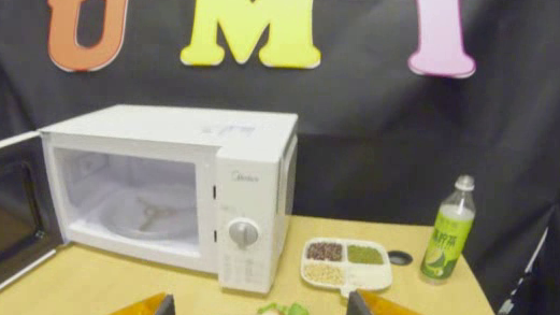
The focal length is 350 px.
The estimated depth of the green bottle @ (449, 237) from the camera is 48 centimetres.
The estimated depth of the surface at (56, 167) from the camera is 52 centimetres.
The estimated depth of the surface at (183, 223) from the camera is 64 centimetres.
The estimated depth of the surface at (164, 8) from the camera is 79 centimetres.
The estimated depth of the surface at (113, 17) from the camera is 78 centimetres.
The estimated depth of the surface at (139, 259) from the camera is 55 centimetres.
